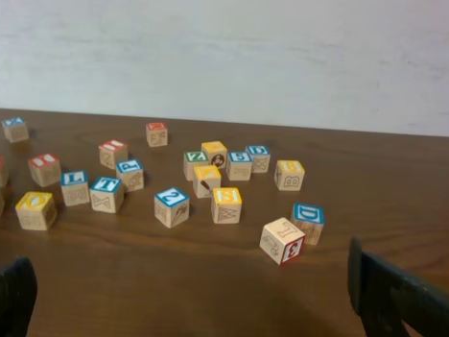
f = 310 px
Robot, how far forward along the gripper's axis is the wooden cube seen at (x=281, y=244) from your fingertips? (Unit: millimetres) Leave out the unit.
173
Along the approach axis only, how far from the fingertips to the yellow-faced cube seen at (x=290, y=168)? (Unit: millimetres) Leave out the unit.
303
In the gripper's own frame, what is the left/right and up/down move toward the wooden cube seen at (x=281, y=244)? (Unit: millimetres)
right by 87, down by 118
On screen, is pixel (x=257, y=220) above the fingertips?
yes
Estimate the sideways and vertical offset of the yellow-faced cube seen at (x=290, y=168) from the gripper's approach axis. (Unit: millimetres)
right by 129, down by 95
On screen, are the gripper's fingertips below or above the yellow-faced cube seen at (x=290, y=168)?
below
